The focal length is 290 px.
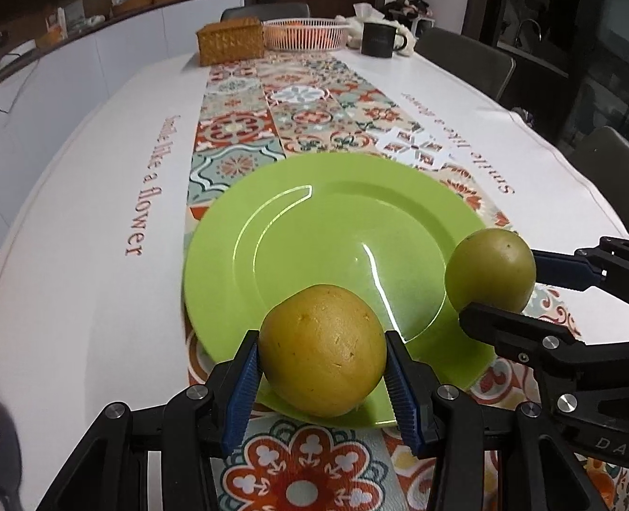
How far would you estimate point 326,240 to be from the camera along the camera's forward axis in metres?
0.209

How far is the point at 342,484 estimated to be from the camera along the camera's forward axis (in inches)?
4.53

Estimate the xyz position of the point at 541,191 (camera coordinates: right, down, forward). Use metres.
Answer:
(0.286, -0.084, 0.280)

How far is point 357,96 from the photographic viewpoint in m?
0.402

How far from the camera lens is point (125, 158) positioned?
0.984ft

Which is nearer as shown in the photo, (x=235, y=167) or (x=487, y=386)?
(x=487, y=386)

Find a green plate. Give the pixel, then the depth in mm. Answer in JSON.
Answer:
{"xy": [325, 225], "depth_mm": 217}

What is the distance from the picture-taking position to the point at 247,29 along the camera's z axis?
515 mm

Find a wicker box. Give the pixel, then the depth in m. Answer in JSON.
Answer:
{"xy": [231, 41], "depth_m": 0.525}

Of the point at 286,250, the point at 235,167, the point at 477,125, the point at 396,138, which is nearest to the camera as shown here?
the point at 286,250

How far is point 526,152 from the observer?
13.55 inches

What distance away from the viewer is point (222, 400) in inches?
2.90

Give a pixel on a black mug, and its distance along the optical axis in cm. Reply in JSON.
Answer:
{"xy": [378, 39], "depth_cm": 57.5}

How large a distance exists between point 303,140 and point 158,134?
206 millimetres

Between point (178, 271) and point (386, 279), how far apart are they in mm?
147

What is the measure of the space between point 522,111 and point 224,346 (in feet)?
8.176

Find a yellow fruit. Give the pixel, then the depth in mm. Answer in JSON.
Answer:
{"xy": [323, 351], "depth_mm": 91}

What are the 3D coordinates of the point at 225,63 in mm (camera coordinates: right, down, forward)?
(-215, -459, 563)

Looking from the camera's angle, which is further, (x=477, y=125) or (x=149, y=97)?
(x=149, y=97)

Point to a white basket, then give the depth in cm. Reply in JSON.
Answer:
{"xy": [305, 33], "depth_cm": 57.5}

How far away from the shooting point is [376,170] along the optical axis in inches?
9.57

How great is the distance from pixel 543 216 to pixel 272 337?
0.318m
